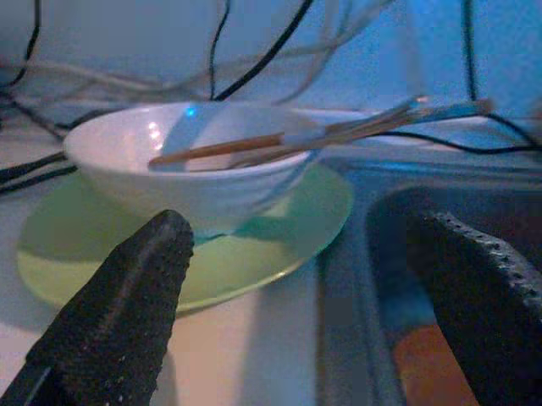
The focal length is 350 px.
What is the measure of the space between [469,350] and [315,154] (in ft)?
0.438

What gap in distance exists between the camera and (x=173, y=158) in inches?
9.56

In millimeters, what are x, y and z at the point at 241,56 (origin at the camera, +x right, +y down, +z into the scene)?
(-34, -157, 363)

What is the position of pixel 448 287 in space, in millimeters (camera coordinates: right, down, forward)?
(41, 20, 81)

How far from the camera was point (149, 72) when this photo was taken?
0.391 meters

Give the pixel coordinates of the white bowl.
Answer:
(195, 170)

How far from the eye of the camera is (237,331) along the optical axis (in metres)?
0.158

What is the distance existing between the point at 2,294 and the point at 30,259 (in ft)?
0.069

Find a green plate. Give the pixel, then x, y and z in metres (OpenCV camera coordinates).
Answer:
(279, 228), at (0.003, 0.016, 0.220)

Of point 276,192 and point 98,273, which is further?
point 276,192

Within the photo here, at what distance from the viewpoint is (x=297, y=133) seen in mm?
206

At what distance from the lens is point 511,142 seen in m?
0.374

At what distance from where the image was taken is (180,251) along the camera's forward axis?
0.093 m

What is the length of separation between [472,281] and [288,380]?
0.302ft

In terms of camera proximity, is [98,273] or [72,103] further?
[72,103]

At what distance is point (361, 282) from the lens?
191mm

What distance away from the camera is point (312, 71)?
37.2 cm

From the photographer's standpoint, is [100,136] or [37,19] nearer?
[100,136]

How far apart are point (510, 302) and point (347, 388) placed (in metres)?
0.092
